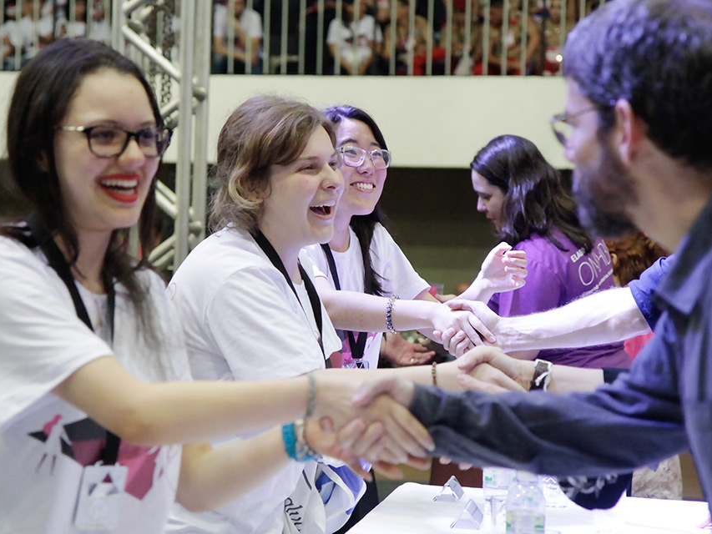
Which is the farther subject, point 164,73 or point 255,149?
point 164,73

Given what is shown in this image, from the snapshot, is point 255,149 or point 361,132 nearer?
point 255,149

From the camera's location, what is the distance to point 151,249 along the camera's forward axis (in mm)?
1760

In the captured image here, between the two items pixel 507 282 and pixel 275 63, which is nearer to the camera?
pixel 507 282

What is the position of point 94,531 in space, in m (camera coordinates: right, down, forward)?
(-0.43, 0.44, 1.39)

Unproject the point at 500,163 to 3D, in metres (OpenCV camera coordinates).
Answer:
(0.62, -0.44, 3.61)

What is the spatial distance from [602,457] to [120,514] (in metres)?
0.81

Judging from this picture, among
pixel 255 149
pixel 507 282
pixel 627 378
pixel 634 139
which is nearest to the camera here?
pixel 634 139

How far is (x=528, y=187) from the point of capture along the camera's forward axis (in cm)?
349

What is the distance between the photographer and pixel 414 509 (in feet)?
7.59

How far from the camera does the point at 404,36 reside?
779cm

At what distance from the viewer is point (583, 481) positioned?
4.91 ft

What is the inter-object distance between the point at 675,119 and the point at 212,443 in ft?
4.32

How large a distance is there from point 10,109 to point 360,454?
88 centimetres

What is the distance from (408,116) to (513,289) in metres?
4.30

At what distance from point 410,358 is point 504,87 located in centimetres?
345

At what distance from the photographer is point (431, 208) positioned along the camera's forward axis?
8.54m

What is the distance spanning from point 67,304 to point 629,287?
1.75 metres

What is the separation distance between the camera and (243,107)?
2.25 m

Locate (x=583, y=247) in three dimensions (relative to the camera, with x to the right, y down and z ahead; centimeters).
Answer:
(92, -8, 341)

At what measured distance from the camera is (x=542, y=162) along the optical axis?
3555 millimetres

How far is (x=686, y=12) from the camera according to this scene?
1141mm

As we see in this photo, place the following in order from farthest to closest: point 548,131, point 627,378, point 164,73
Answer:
point 548,131 > point 164,73 > point 627,378
